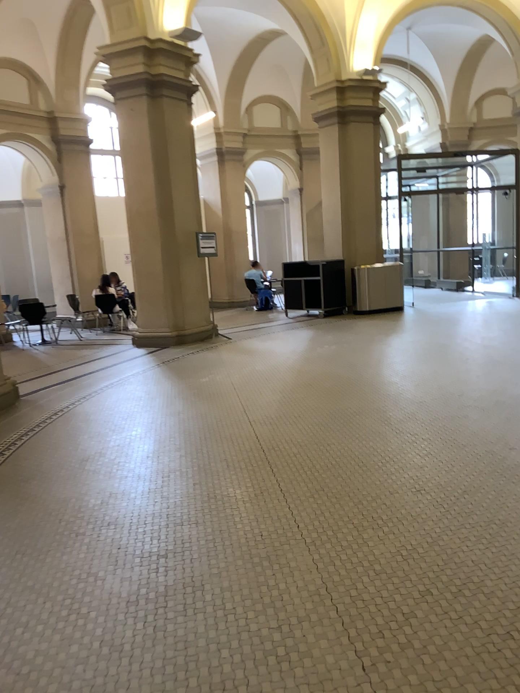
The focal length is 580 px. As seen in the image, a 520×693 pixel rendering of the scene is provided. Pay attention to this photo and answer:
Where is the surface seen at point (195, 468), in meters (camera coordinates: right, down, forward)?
(-0.44, 0.83, 3.84)

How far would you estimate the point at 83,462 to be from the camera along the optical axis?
161 inches

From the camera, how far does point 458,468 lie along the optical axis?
3.54 metres

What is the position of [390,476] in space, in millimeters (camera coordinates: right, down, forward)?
(779, 798, 3484)

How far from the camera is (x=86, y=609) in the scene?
2.37m

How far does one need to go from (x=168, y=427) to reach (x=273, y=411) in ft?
2.99

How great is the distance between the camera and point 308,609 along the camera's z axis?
226cm

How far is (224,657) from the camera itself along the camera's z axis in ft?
6.66

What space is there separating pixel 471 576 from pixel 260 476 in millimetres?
1521

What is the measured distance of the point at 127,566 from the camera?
2.68 metres

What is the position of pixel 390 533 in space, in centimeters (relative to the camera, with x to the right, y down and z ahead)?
(63, 92, 281)

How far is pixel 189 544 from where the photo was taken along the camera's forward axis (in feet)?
9.32

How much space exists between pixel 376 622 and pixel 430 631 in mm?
194

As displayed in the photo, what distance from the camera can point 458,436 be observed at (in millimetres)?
4133

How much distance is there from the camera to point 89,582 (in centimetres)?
257

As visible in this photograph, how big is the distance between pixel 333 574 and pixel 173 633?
2.37 feet
